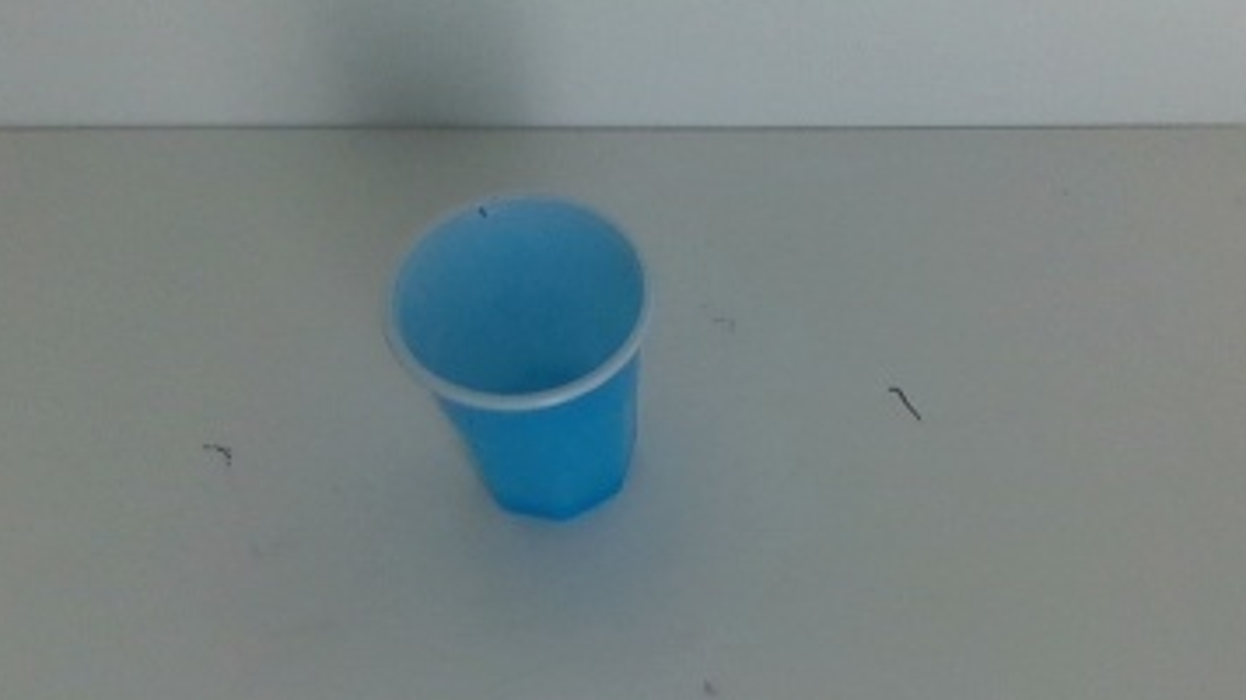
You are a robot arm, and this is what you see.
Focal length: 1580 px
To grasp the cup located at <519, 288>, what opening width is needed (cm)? 6.4
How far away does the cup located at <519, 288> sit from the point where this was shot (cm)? 45.5
